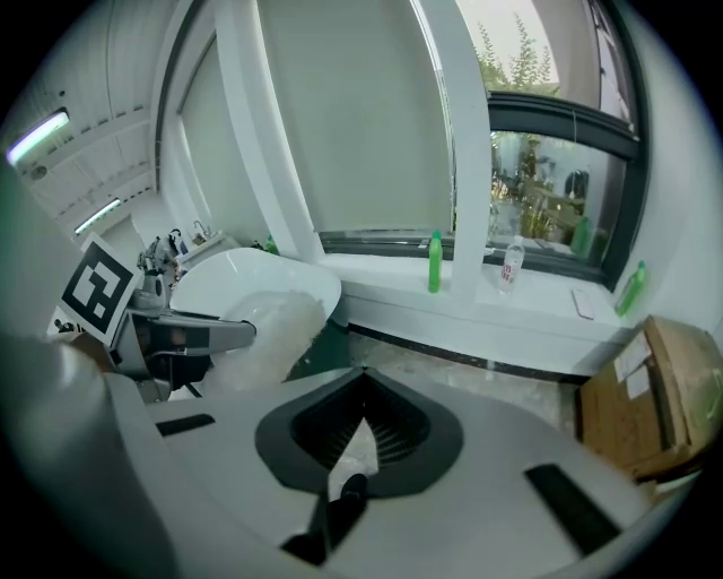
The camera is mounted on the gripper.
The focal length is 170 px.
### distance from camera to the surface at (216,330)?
approx. 121 mm

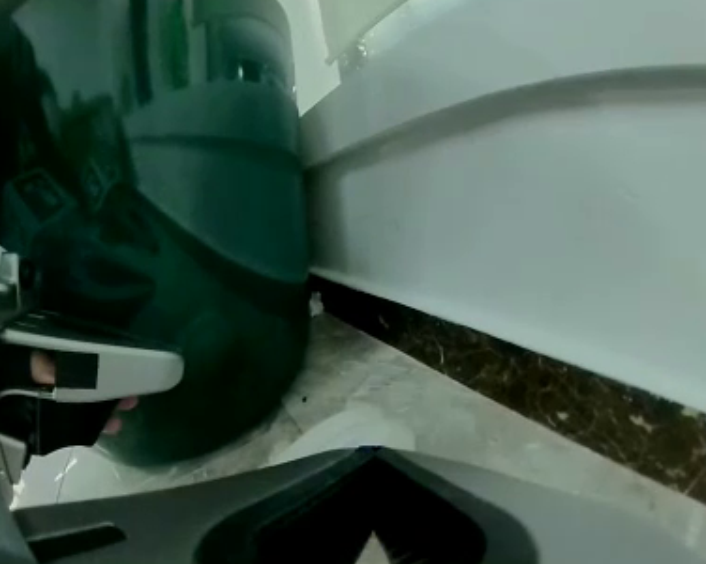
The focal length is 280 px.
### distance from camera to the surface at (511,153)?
approx. 228 mm

